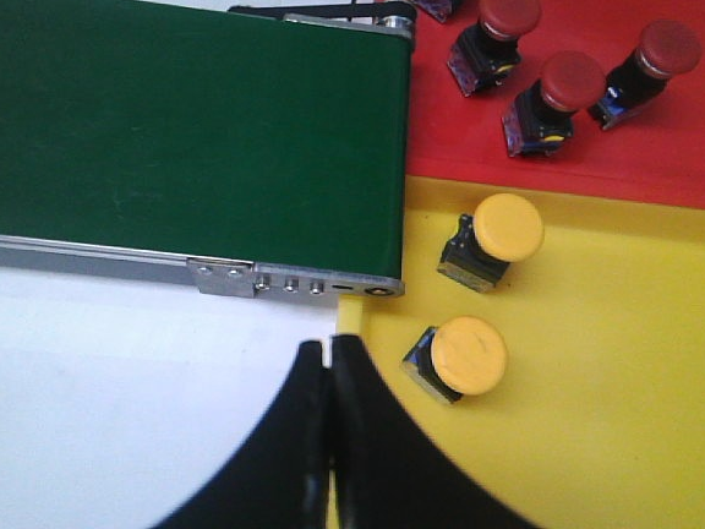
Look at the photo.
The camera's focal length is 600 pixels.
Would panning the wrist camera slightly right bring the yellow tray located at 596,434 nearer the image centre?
Yes.
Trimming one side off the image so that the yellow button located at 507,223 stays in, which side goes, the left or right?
Left.
